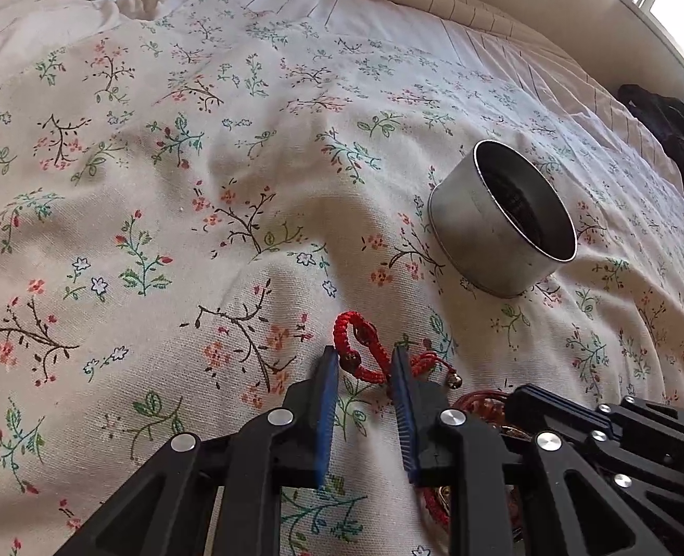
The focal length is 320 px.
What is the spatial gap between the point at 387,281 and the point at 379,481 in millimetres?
91

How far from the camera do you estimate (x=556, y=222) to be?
198mm

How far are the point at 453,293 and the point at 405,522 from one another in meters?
0.124

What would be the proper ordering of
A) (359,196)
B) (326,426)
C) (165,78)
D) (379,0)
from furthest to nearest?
(379,0)
(165,78)
(359,196)
(326,426)

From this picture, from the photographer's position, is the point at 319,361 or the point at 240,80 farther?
the point at 240,80

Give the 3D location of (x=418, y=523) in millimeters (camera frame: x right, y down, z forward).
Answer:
(29, 98, 98)

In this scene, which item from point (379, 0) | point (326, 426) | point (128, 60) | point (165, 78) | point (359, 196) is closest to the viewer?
point (326, 426)

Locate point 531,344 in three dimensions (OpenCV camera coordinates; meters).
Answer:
(0.116, 0.042, 0.170)

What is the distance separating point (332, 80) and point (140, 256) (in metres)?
0.234

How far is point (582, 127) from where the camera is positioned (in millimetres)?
441

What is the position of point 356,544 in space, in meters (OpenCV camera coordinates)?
(0.003, 0.090, 0.081)

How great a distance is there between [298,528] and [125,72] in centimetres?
33.4

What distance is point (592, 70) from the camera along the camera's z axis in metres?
0.671

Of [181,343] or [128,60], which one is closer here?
[181,343]

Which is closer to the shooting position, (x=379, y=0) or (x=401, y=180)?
(x=401, y=180)

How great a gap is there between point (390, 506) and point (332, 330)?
0.250 ft

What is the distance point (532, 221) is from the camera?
0.715 feet

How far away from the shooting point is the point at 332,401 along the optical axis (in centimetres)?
9.3

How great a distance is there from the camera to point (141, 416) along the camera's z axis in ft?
0.308

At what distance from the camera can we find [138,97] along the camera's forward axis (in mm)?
200

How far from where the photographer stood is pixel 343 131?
0.668ft

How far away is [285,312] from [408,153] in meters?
0.150

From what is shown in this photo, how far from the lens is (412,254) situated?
162mm
